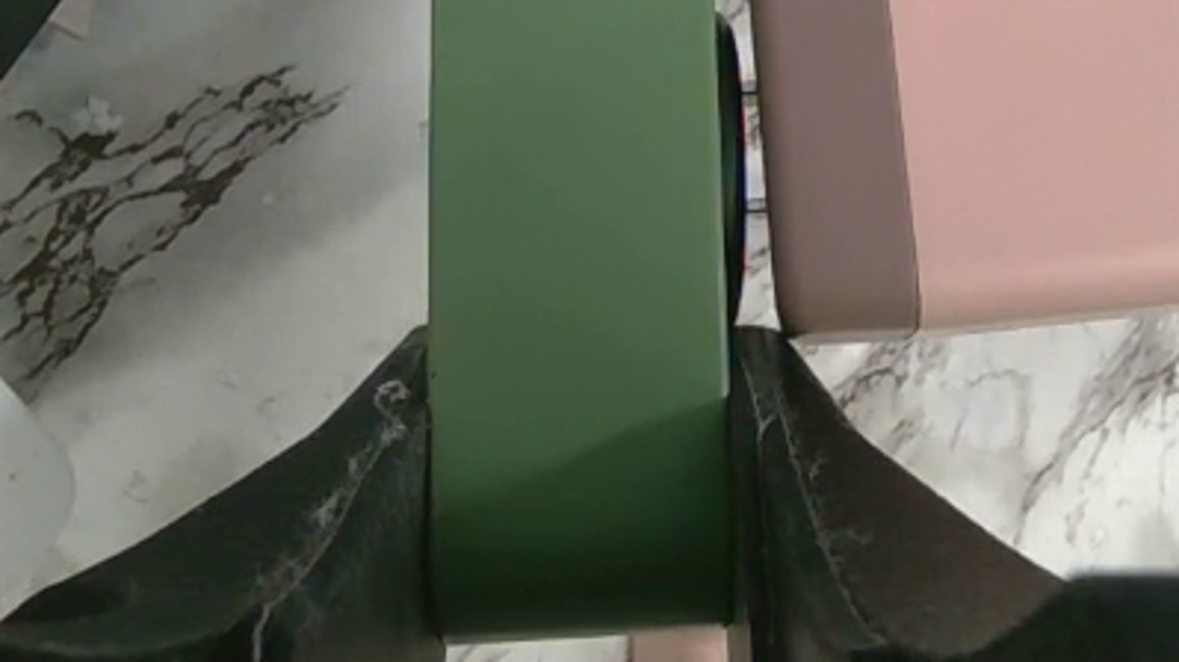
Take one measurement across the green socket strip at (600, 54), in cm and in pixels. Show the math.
True span ≈ 2.7 cm
Endpoints: (432, 54), (713, 54)
Span in pixels = 713 - 432 = 281 px
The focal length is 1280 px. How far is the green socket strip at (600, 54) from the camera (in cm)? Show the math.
Depth = focal length * true span / span in pixels = 1280 * 2.7 / 281 = 12.3 cm
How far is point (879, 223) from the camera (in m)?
0.12
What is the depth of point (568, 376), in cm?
11.9
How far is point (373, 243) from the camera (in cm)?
21.6
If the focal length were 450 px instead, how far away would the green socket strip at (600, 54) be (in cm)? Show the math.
Depth = focal length * true span / span in pixels = 450 * 2.7 / 281 = 4.3 cm
